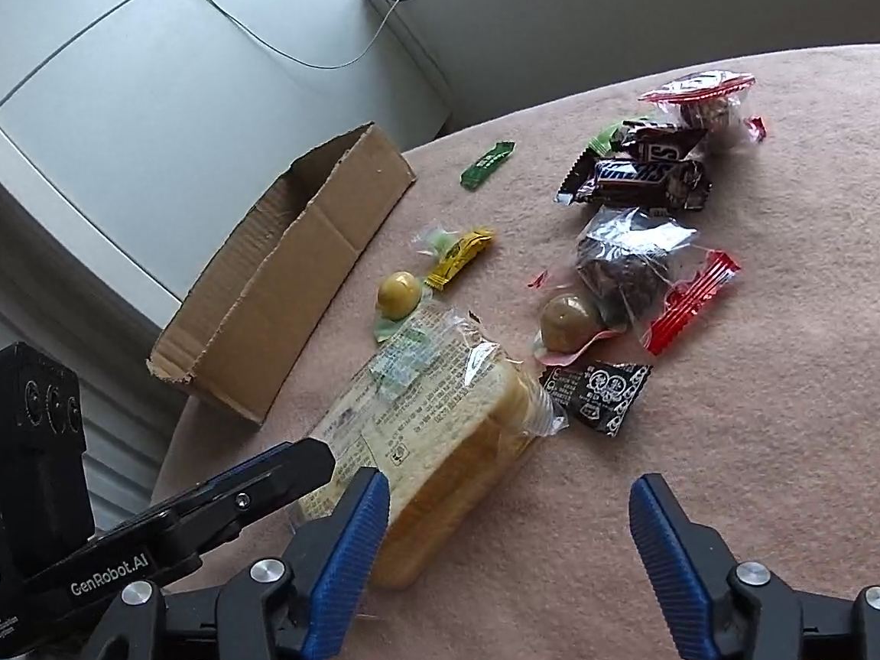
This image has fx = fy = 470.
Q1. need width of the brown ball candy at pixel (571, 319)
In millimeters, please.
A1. 25 millimeters

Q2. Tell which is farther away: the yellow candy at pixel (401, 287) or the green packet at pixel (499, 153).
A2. the green packet

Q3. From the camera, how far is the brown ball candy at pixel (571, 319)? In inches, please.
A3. 7.3 inches

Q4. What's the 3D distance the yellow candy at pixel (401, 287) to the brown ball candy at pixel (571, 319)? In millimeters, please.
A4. 120 millimeters

